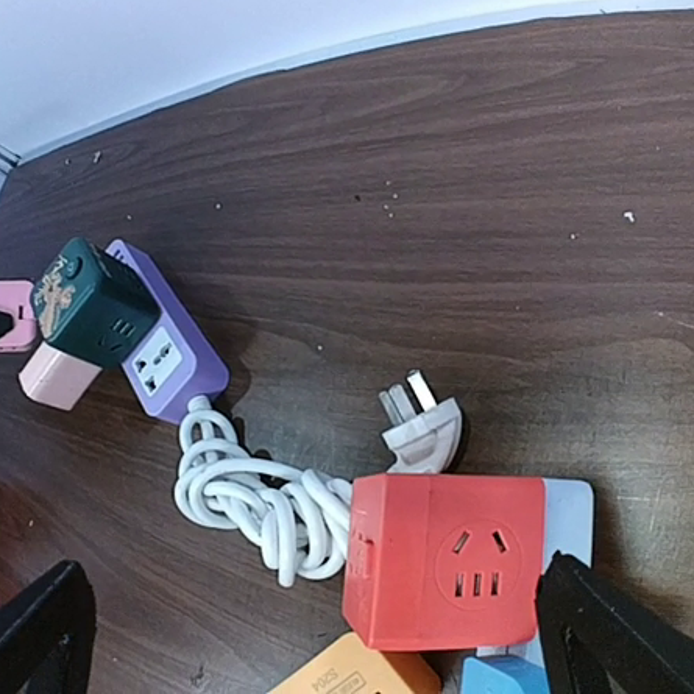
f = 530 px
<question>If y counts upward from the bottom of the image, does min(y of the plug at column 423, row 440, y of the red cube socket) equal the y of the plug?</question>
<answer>no</answer>
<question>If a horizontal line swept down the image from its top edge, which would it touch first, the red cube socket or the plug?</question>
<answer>the plug</answer>
